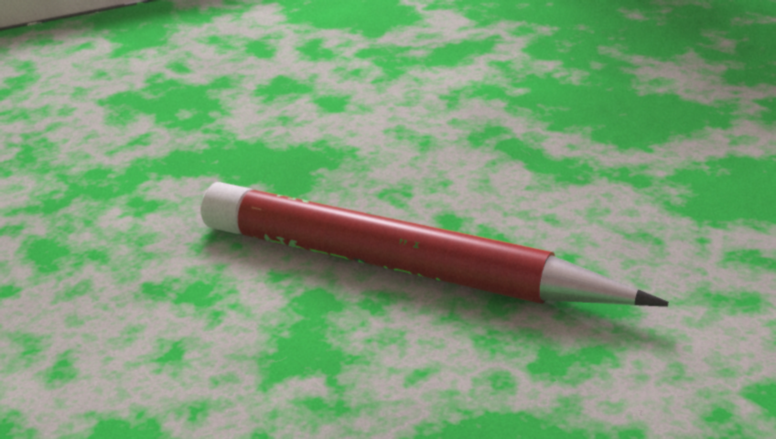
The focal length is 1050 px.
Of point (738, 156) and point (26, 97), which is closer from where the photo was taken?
point (738, 156)

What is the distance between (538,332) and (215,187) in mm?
105

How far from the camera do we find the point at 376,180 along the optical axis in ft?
1.088

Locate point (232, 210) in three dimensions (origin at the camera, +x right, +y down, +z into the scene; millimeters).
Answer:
(-44, -2, 299)

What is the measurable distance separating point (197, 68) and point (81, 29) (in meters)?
0.076

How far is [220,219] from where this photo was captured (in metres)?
0.302

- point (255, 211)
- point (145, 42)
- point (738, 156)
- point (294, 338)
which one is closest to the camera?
point (294, 338)

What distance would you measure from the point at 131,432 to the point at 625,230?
0.146 meters

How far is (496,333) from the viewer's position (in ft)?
0.859

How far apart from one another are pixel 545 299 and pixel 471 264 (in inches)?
0.82

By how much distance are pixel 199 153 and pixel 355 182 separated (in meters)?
0.059

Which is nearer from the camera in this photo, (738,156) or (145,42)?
(738,156)

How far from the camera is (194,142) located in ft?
1.185

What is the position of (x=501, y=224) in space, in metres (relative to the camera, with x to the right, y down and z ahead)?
(0.033, 0.001, 0.305)

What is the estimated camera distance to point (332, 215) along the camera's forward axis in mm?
289

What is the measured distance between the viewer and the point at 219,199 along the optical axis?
0.302m

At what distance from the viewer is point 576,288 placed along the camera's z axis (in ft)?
0.859

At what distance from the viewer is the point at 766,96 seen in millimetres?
369

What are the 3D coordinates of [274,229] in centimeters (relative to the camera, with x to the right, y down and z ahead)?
(-3.2, 0.3, 29.4)

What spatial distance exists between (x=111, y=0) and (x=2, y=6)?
1.86 inches

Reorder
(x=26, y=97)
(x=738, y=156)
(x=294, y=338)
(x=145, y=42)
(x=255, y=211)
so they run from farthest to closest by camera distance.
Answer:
(x=145, y=42) → (x=26, y=97) → (x=738, y=156) → (x=255, y=211) → (x=294, y=338)

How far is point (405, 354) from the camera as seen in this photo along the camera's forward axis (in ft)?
0.842
